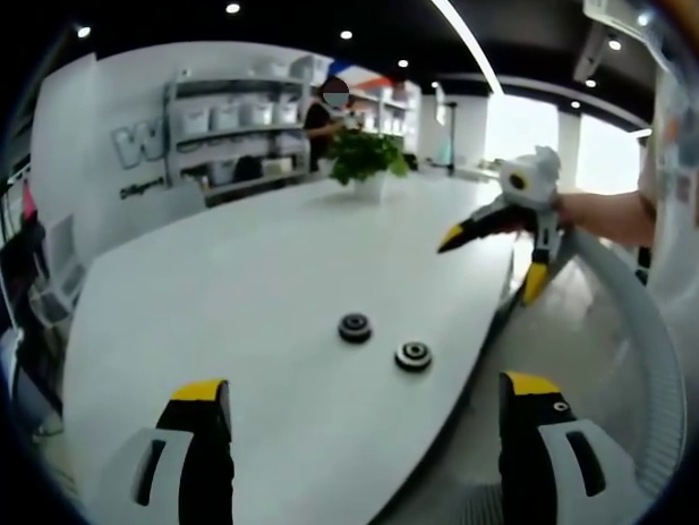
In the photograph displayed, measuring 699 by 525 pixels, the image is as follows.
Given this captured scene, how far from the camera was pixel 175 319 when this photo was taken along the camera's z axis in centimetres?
33.0

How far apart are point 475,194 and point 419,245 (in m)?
0.911

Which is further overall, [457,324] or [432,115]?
[432,115]

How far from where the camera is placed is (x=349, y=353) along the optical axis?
0.283 meters

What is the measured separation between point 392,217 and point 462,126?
4828mm

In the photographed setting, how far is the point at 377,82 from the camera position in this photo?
3232mm

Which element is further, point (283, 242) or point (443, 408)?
point (283, 242)

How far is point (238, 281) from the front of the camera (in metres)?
0.437

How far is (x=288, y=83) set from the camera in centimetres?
193.1

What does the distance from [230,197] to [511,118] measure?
5112 millimetres

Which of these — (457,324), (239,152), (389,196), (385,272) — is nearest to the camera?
(457,324)

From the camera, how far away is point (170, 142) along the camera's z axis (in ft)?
4.630

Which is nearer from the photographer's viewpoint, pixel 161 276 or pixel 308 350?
pixel 308 350

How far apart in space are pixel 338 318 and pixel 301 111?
102.92 inches

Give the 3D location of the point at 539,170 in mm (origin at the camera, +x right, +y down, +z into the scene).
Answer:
(215, -107, 196)

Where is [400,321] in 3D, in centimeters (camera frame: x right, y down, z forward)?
(7.3, 8.4, 33.2)

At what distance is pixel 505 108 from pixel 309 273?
17.508 ft

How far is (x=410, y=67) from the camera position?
357.4cm

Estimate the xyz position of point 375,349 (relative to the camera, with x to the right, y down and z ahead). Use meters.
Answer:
(0.032, 0.109, 0.287)

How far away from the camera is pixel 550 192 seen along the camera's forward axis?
20.0 centimetres

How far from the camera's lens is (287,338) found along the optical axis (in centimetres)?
30.7

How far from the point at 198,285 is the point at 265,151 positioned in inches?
103.64

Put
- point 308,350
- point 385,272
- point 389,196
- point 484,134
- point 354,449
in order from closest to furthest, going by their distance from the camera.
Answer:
point 354,449, point 308,350, point 385,272, point 389,196, point 484,134
